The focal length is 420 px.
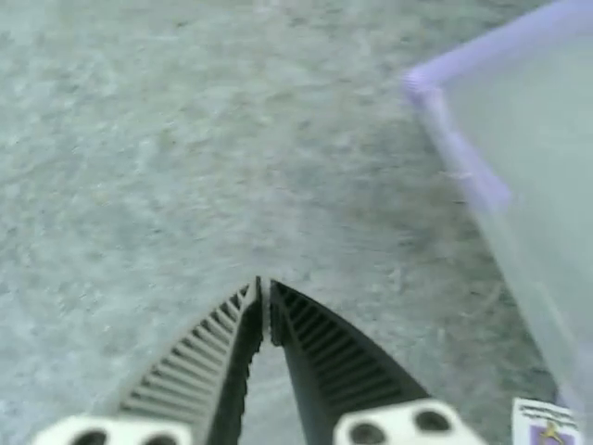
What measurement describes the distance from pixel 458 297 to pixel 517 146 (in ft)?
0.251

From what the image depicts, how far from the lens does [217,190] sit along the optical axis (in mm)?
207

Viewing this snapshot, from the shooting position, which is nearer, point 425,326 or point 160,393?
point 160,393

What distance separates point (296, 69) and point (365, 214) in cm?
7.8

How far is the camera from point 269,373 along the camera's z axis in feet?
0.666

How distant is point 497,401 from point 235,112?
18.6 cm

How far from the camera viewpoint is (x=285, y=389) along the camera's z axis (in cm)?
20.2

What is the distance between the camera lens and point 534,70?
0.655 ft

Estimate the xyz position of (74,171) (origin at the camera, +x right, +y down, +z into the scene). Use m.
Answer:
(-0.110, -0.026, 0.211)

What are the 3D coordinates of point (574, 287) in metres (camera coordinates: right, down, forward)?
(0.130, 0.030, 0.196)

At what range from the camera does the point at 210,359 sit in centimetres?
9.0

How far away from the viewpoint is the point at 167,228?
20.8cm

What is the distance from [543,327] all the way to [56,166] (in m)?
0.248

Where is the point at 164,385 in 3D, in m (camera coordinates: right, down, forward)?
(-0.025, 0.032, 0.082)

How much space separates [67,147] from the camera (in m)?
0.212

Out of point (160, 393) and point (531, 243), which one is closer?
point (160, 393)

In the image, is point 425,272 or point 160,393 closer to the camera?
point 160,393

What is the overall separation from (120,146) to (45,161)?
3.9cm

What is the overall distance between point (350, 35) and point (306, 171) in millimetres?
69

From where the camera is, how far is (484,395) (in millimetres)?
197

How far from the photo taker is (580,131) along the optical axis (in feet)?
0.649
